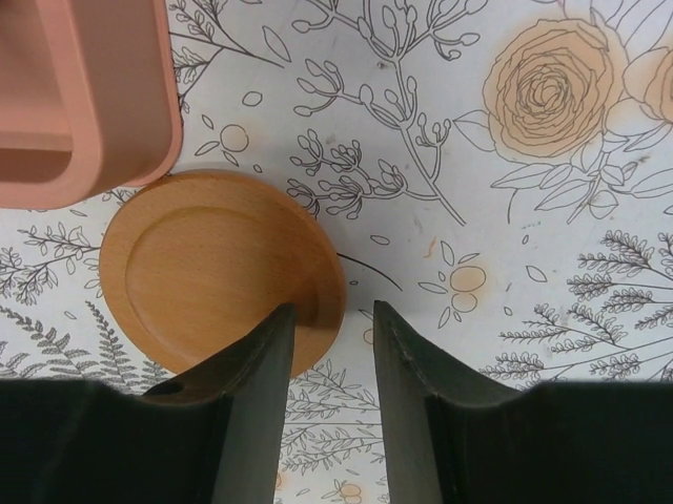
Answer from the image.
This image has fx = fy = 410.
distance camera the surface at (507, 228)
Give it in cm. 14.0
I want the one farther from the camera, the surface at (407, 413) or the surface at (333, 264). surface at (333, 264)
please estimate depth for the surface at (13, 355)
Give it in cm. 17.8
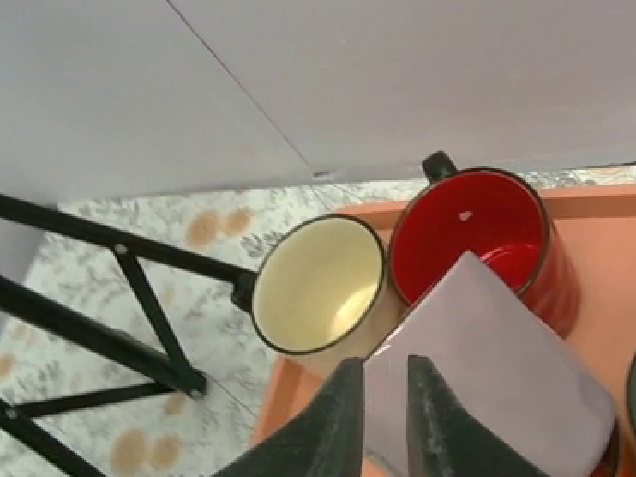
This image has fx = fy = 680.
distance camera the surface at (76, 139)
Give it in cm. 64.6
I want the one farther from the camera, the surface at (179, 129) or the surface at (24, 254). surface at (24, 254)
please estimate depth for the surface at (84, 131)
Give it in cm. 62.5
